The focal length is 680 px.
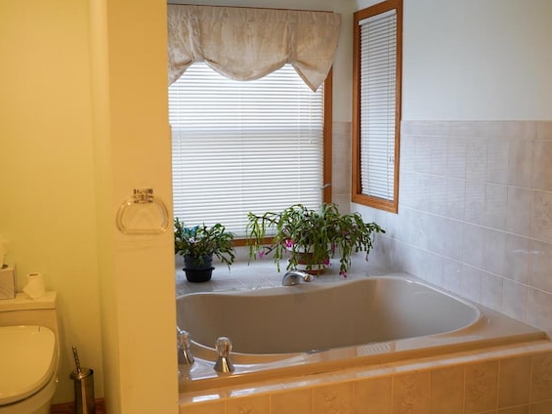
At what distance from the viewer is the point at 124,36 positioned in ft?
7.16

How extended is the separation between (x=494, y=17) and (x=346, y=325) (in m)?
1.81

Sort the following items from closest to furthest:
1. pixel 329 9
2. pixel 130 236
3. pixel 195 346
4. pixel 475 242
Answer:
pixel 130 236 < pixel 195 346 < pixel 475 242 < pixel 329 9

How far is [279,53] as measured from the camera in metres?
4.22

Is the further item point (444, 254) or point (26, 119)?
point (444, 254)

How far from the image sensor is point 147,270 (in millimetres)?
2304

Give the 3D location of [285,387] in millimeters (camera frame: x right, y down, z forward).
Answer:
(37, 680, 2553)

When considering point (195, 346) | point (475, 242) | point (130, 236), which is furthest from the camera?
point (475, 242)

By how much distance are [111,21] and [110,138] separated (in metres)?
0.37

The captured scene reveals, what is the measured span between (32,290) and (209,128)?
1.65 m

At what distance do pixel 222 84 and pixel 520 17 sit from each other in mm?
1864

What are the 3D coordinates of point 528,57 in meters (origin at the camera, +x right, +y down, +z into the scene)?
(1.11, -0.66, 2.99)

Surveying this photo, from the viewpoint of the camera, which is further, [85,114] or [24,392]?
[85,114]

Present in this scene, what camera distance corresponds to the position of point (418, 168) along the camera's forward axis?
3.82 metres

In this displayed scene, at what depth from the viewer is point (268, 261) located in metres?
4.40

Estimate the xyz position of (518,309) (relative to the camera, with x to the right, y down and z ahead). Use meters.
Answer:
(1.12, 0.47, 3.14)

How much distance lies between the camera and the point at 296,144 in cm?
447

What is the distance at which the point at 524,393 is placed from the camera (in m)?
2.89

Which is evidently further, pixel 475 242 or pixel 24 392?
pixel 475 242

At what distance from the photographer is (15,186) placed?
3.09m

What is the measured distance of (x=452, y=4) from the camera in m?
3.46

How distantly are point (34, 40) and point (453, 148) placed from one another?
2104 mm

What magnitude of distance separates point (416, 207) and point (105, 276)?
1872 mm
